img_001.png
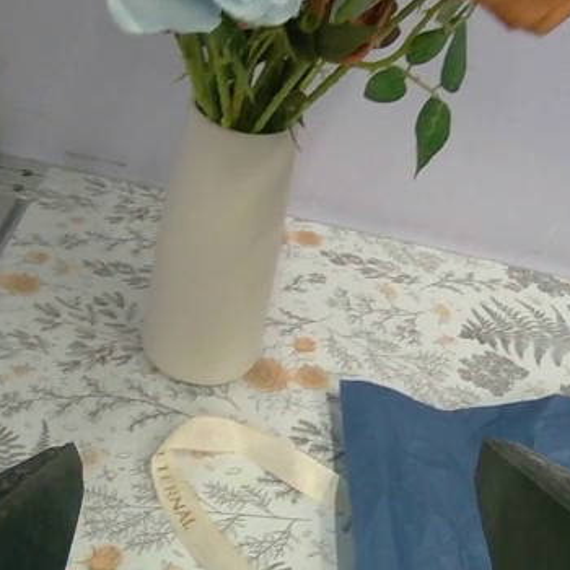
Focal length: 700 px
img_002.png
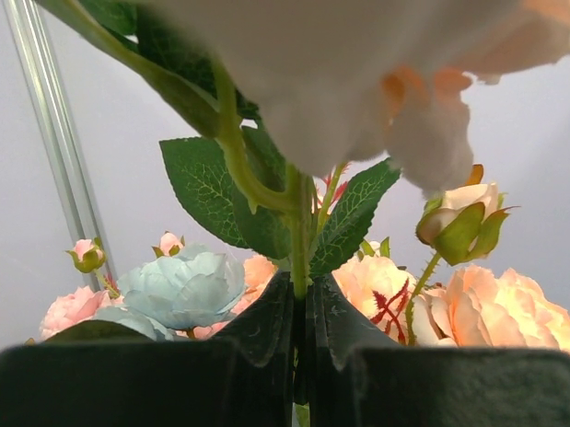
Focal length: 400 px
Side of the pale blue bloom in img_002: left.
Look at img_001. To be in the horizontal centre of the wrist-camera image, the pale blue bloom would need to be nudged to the right.
